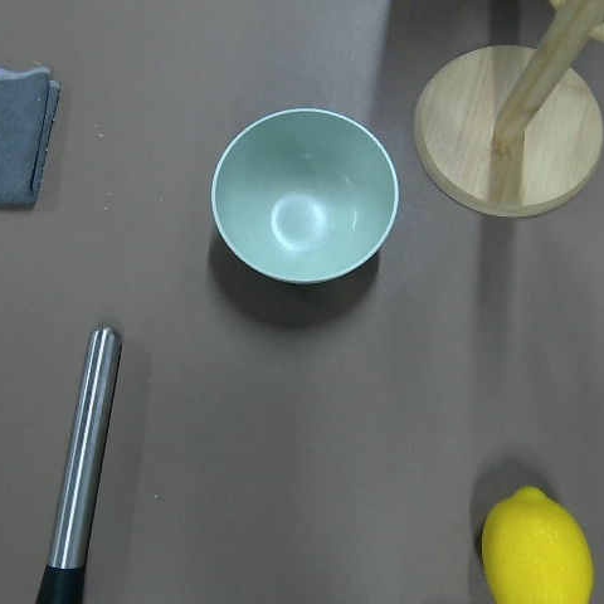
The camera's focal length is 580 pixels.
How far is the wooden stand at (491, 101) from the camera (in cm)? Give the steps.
Real size ≈ 14.1 cm
Edges: (422, 95), (599, 112)
Apparent size = √((599 − 422)² + (112 − 95)²) = 178 px
Distance = focal length × real size ÷ apparent size = 580 × 14.1 ÷ 178 = 45.9 cm
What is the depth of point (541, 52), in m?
0.38
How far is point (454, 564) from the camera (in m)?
0.41
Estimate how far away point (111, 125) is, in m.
0.50
